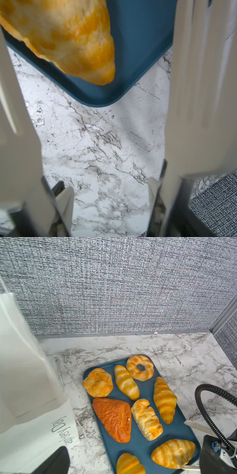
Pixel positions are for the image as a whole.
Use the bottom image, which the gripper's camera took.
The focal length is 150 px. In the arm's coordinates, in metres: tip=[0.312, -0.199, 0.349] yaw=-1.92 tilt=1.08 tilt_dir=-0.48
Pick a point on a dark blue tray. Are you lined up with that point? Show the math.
Dark blue tray: pixel (141, 447)
Where the gripper would land, going straight down: (98, 472)
Offset right in the picture ≈ 0.113 m
Offset up in the picture ≈ 0.056 m
Picture right, in the arm's axes = (cos(yaw), sin(yaw)) = (cos(-1.92), sin(-1.92)) = (-0.342, -0.940)
Picture up, in the arm's axes = (-sin(yaw), cos(yaw)) = (0.940, -0.342)
Move = offset right · picture right + offset up · picture up = 0.113 · (-0.342, -0.940) + 0.056 · (0.940, -0.342) = (0.014, -0.125) m
Target = tip + move = (0.312, -0.199) + (0.014, -0.125) = (0.326, -0.324) m
Distance to move = √(0.014² + (-0.125)²) = 0.126 m
Lined up (within 0.02 m)? 0.126 ≥ 0.02, so no
